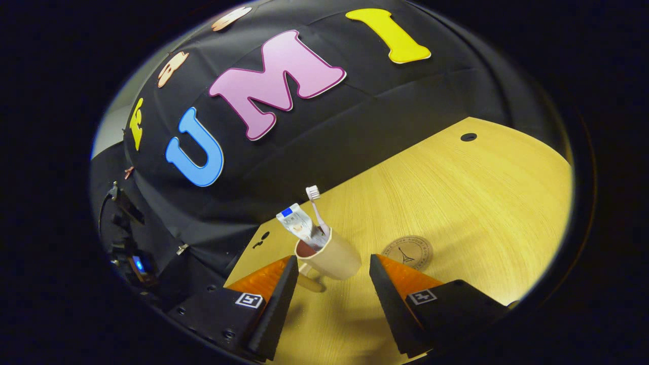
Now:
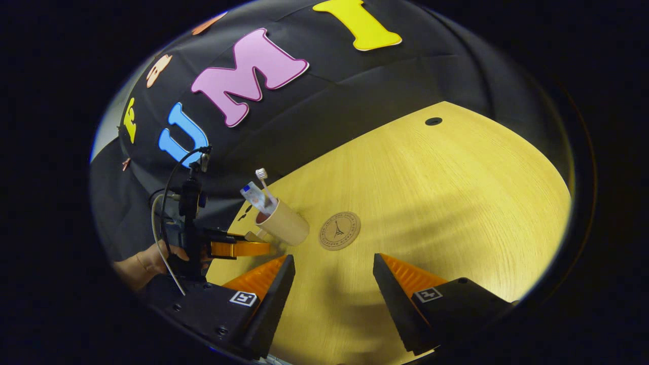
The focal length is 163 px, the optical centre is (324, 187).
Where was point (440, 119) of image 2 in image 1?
[475, 135]
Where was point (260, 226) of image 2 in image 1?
[306, 260]
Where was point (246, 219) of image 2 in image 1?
[264, 247]
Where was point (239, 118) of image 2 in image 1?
[264, 130]
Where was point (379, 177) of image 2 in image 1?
[436, 196]
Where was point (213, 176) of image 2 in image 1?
[226, 197]
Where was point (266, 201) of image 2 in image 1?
[313, 229]
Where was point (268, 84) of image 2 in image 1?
[301, 92]
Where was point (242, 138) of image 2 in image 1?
[264, 154]
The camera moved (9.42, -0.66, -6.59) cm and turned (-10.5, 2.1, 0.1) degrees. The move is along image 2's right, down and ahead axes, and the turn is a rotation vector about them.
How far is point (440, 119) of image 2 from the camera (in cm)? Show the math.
Same point in image 1: (475, 135)
Lens distortion: too large to triangulate
Estimated depth ≈ 34.6 cm
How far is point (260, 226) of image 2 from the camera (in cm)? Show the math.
Same point in image 1: (306, 260)
Lens distortion: too large to triangulate
Estimated depth ≈ 29.4 cm
